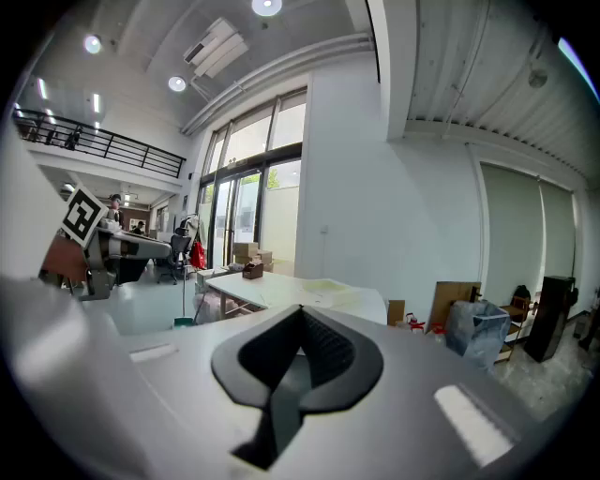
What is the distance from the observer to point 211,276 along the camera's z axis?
1.30m

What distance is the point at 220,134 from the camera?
344.3 cm

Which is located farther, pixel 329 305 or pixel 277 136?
pixel 277 136

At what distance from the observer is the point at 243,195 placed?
2753 millimetres

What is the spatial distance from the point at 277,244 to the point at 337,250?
3.642 feet

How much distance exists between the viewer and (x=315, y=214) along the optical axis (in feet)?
5.77

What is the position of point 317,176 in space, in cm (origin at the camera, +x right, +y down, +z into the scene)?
(20.0, -81.1, 176.6)

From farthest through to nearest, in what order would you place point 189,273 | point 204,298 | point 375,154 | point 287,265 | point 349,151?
1. point 189,273
2. point 287,265
3. point 349,151
4. point 375,154
5. point 204,298

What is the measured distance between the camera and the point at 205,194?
3.42m

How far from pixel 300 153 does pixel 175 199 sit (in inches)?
179.85

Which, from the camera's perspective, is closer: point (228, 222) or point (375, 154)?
point (375, 154)

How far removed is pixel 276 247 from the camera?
236.4cm

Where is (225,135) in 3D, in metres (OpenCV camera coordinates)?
(-2.175, -2.927, 3.210)

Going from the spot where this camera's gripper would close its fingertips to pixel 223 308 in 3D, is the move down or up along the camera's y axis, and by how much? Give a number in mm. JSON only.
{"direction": "down", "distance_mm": 498}

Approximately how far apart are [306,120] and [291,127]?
0.63 m

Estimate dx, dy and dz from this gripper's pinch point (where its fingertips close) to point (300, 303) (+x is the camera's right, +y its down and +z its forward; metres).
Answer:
(-0.001, 0.285, 0.592)

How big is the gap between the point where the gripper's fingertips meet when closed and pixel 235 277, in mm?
1131

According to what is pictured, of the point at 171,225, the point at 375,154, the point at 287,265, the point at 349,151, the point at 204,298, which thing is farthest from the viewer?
the point at 171,225

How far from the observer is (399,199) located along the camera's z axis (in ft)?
4.43

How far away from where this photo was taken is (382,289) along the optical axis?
139.1cm

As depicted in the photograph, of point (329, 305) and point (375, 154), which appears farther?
point (375, 154)

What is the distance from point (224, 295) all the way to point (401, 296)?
67.98 inches

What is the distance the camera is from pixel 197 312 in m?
1.12

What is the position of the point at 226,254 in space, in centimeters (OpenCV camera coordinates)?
(-160.0, 34.1, 277.7)

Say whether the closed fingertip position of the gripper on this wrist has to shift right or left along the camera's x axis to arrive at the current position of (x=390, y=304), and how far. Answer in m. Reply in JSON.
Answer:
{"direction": "right", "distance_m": 0.969}

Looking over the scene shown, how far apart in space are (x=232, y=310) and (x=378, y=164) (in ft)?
7.02

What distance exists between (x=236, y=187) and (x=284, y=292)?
2779 millimetres
